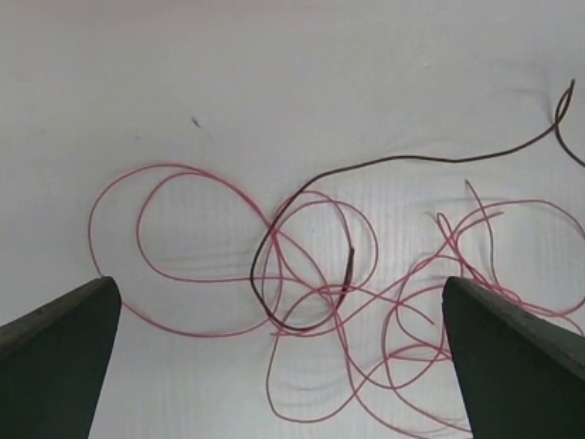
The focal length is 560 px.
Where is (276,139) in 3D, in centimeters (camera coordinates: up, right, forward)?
(4.5, -1.1, 31.2)

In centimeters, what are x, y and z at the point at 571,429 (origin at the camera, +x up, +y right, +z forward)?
(-3.2, 4.2, 8.4)

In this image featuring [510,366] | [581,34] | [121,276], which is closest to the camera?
[510,366]

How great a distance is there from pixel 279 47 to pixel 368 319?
0.531 ft

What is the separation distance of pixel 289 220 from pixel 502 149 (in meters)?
0.131

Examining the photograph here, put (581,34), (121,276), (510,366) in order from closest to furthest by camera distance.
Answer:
(510,366)
(121,276)
(581,34)

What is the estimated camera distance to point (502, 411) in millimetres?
111

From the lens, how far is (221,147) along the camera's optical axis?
1.016ft

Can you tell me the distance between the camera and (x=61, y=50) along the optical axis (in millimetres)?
302

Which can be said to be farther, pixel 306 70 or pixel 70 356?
pixel 306 70

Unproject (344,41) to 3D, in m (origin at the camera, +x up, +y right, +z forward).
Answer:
(0.100, 0.028, 0.316)

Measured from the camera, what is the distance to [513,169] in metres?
0.324

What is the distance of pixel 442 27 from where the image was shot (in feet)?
1.053

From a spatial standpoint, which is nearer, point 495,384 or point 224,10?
point 495,384

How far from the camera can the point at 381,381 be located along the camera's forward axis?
1.039 ft

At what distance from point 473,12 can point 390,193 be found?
0.381ft

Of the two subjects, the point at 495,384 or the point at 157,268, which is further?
the point at 157,268

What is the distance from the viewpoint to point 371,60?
317 mm

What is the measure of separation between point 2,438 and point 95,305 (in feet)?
0.148

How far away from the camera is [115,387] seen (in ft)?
0.998

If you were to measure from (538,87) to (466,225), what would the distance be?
0.092 m

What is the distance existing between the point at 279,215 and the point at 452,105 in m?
0.119

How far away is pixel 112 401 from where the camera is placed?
304 millimetres
